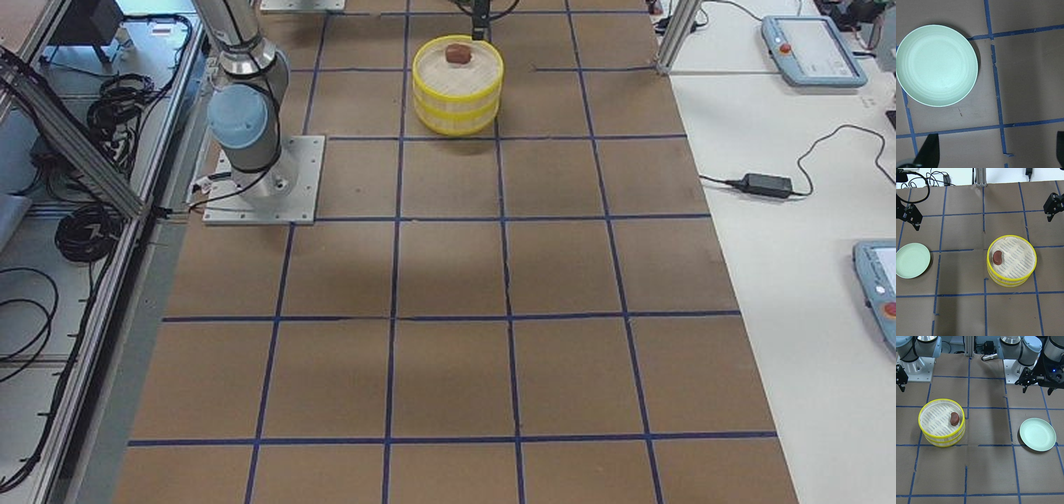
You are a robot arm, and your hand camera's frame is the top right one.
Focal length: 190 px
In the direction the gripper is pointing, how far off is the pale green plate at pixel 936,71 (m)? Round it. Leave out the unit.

0.33

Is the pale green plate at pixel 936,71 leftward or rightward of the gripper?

left

